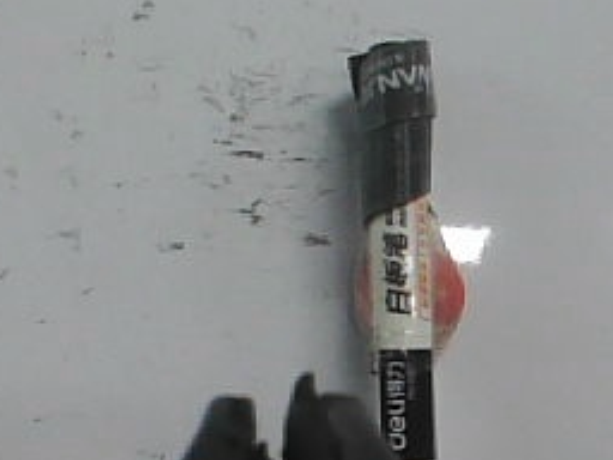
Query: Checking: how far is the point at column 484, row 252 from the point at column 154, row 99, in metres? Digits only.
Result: 0.102
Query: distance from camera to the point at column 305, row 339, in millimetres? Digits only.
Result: 323
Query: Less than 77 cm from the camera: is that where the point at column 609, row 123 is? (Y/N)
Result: Y
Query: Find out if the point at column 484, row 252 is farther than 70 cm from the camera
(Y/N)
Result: N
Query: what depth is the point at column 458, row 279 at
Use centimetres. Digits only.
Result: 31.5
